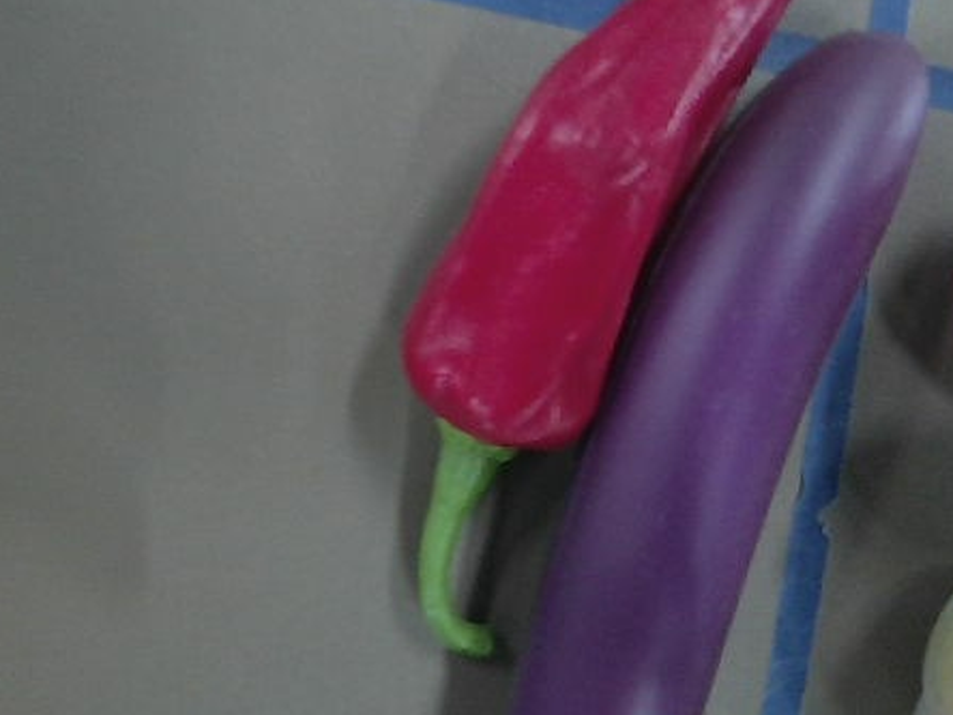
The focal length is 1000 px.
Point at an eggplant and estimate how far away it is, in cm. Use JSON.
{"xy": [760, 269], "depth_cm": 17.2}
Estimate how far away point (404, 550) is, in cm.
20.9
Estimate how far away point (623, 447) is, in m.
0.174
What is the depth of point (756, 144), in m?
0.180
